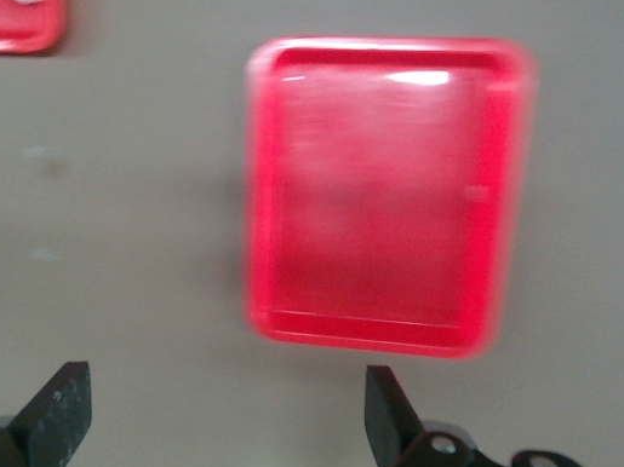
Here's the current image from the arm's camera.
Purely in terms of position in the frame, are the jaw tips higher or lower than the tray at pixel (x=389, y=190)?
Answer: Lower
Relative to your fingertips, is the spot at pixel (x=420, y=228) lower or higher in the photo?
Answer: Higher
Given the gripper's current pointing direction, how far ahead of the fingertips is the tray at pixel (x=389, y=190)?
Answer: Around 14.0 in
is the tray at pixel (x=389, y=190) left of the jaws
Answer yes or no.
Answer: No
